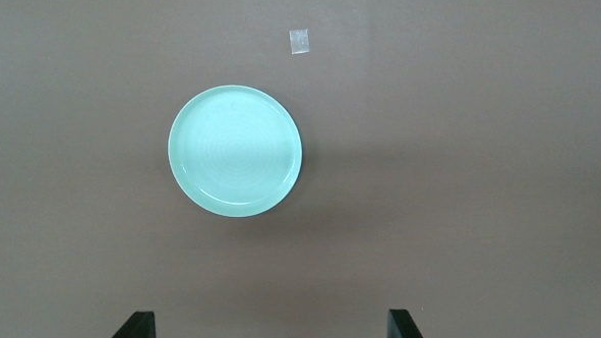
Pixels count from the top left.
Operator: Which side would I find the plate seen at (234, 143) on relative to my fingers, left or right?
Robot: left
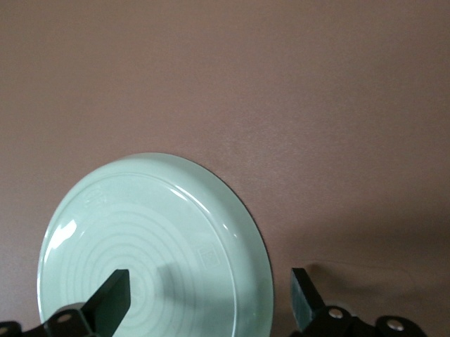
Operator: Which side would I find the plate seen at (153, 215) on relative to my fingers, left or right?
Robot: left
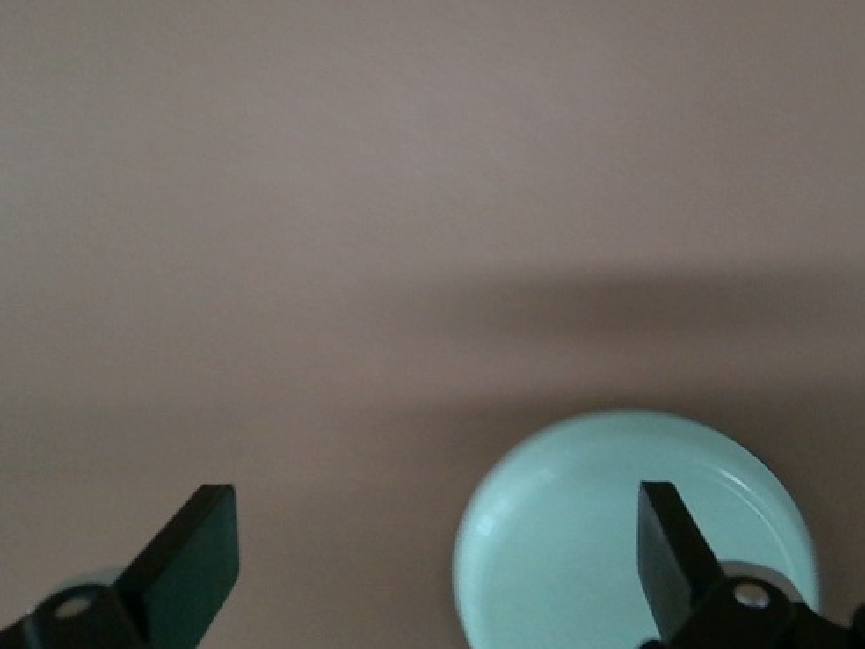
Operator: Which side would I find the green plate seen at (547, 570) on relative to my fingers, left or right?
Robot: right
